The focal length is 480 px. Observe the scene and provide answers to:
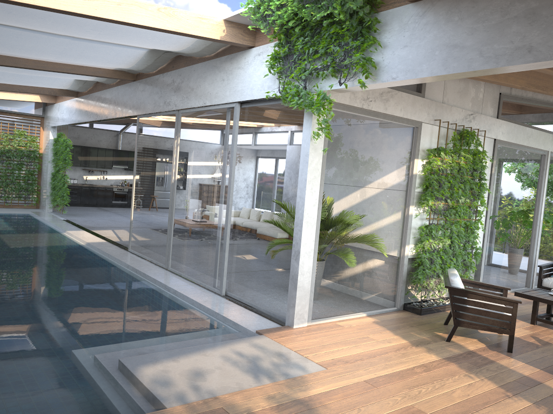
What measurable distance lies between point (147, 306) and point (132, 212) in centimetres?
380

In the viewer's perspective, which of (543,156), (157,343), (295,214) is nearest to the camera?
(157,343)

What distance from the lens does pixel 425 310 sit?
6.61 metres

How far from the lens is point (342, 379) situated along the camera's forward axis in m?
4.21

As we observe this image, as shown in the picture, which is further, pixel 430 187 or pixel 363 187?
pixel 430 187

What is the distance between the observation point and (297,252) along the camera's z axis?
5.51 m

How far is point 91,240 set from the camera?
10.6m

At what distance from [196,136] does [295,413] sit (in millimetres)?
5010

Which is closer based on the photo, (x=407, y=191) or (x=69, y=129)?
(x=407, y=191)

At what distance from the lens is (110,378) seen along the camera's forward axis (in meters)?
4.04

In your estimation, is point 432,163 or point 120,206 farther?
point 120,206

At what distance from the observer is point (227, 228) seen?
6.73 meters

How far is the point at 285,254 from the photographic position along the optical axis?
582 centimetres

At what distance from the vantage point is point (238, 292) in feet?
21.7

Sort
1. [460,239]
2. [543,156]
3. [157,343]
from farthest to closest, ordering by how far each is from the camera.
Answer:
[543,156], [460,239], [157,343]

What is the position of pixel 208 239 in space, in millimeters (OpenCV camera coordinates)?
(-1011, 488, 7146)

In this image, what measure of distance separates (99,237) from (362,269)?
715cm

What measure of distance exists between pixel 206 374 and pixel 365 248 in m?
2.91

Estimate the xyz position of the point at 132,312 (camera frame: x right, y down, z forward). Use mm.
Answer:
(-1770, 1300, 5868)

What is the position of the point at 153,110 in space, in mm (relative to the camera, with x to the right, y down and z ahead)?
(-2288, -1788, 8881)

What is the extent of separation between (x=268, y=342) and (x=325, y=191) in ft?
6.12

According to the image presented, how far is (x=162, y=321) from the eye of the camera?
5660 millimetres

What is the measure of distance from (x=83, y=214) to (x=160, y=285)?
30.7 ft
